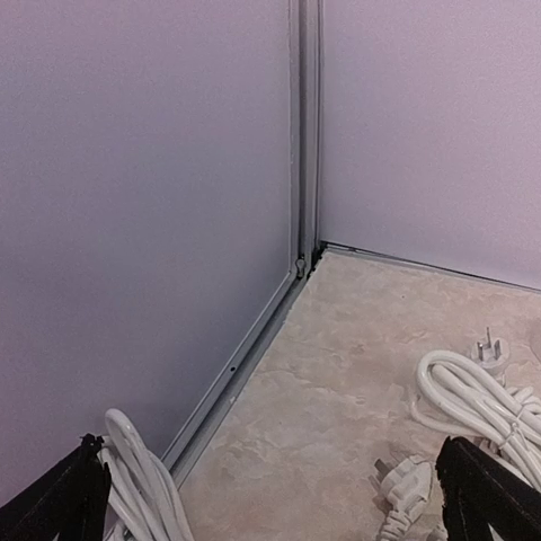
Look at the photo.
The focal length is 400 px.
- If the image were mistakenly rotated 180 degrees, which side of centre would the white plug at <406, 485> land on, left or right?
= left
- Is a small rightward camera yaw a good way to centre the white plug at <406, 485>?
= yes
